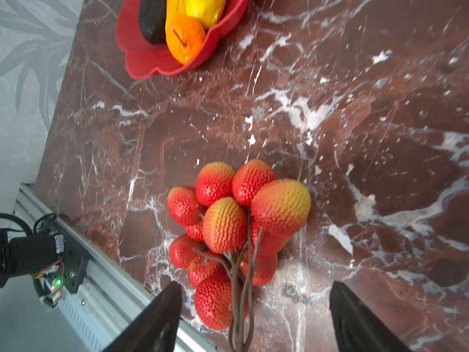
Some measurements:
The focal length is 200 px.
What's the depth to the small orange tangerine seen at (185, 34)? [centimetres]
23.0 centimetres
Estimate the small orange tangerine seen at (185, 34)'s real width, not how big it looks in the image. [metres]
0.048 metres
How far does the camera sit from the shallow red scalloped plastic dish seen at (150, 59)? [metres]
0.303 metres
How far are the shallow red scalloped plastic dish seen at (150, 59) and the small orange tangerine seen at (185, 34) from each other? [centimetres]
10.8 centimetres
